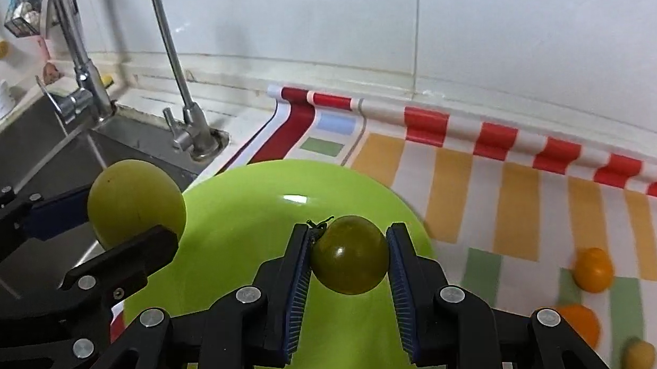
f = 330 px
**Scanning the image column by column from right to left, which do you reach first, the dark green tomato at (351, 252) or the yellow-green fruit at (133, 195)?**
the dark green tomato

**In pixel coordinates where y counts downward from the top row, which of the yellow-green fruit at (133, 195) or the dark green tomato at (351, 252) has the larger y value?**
the dark green tomato

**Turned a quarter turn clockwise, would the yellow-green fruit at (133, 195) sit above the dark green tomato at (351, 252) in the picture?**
yes

